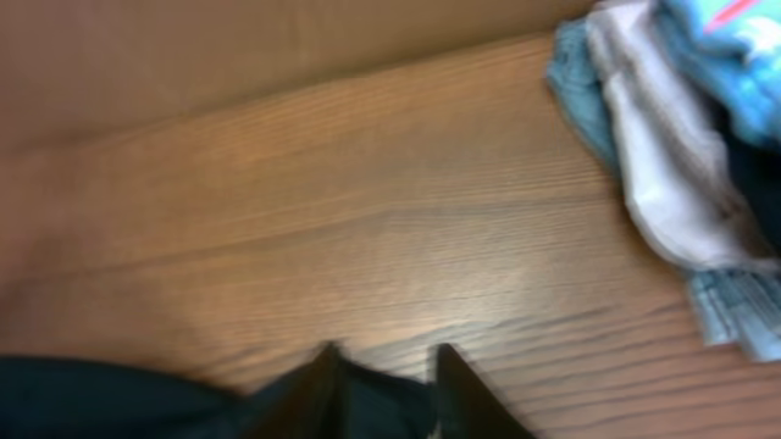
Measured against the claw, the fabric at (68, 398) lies left.
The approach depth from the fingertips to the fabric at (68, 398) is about 16.1 centimetres.
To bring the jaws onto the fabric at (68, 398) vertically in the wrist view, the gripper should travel 20.1 centimetres down.
